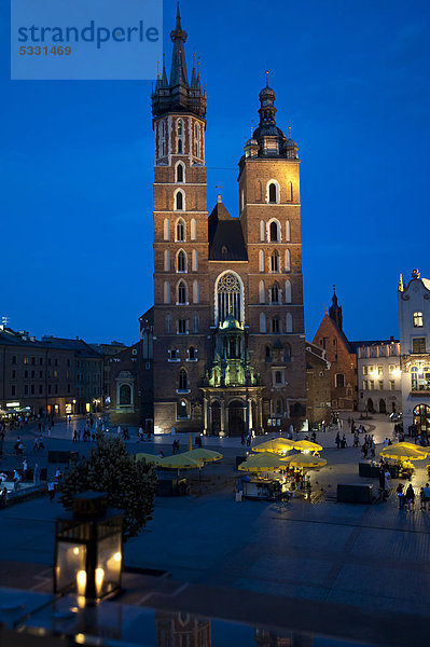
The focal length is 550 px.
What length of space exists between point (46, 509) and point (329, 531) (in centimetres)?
1286

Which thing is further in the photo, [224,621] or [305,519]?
[305,519]

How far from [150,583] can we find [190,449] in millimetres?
26336

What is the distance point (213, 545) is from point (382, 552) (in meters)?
5.69

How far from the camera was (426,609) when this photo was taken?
531 inches

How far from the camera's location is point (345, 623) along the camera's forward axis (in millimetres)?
9727

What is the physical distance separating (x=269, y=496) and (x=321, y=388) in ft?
122

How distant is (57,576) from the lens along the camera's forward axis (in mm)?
10977

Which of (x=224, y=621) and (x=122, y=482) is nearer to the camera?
(x=224, y=621)

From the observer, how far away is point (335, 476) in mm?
32281

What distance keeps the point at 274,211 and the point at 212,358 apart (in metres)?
17.8

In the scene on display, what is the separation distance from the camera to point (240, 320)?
196 ft

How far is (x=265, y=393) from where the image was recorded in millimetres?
58312

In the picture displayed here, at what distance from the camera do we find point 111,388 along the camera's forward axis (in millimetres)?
63250

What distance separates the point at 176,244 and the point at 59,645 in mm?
52225

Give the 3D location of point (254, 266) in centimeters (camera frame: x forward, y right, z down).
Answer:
(5988, 438, -621)

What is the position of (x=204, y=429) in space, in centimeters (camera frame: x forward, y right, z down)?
(5562, -110, 1083)

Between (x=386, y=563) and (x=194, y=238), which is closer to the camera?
(x=386, y=563)

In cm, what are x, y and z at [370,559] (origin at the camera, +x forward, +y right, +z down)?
(1759, 501, 760)

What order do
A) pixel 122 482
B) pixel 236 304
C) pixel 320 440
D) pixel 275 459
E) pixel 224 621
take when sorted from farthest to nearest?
1. pixel 236 304
2. pixel 320 440
3. pixel 275 459
4. pixel 122 482
5. pixel 224 621

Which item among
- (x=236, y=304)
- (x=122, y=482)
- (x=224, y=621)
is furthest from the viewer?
(x=236, y=304)

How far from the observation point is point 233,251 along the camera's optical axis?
61094mm

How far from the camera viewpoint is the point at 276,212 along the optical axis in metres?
60.8
